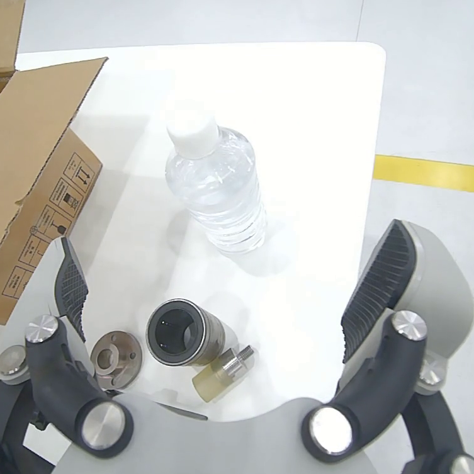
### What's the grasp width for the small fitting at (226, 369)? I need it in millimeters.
26 millimeters.

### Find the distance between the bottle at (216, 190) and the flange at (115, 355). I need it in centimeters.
19.8 centimeters.

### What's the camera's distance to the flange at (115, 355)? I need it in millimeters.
287 millimeters.

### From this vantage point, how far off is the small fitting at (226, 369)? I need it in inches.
10.1 inches.

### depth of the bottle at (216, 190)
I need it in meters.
0.208 meters.

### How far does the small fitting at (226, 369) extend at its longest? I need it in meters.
0.059 meters.

